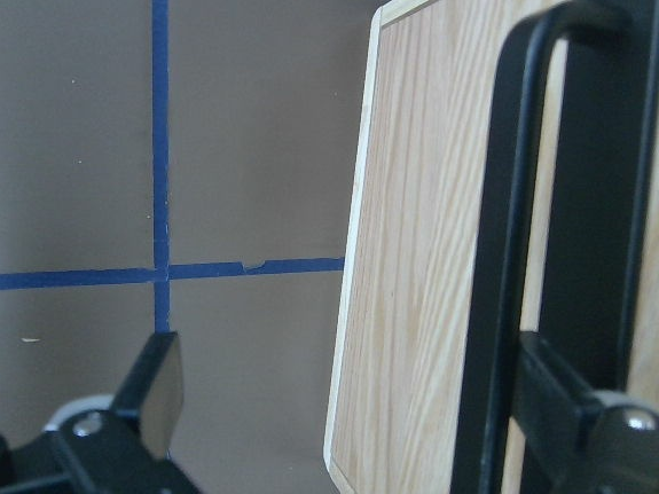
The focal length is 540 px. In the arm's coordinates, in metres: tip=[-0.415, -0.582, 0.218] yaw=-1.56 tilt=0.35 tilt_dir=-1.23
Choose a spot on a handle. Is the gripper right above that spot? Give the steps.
Handle: at (505, 265)
Going straight down, the gripper lands at: (222, 246)
Error right in the picture ≈ 0.029 m
Error up in the picture ≈ 0.029 m, ignoring height (the point only appears below the landing spot because of the viewpoint)
Picture right, in the arm's axes = (cos(yaw), sin(yaw)) = (cos(-1.56), sin(-1.56)) = (0.011, -1.000)
Picture up, in the arm's axes = (-sin(yaw), cos(yaw)) = (1.000, 0.011)
Move = error right × picture right + error up × picture up = 0.029 × (0.011, -1.000) + 0.029 × (1.000, 0.011) = (0.029, -0.029) m
Target = tip + move = (-0.415, -0.582) + (0.029, -0.029) = (-0.386, -0.611) m
Distance to move = √(0.029² + (-0.029)²) = 0.041 m
Lined up (within 0.02 m)? 0.041 ≥ 0.02, so no
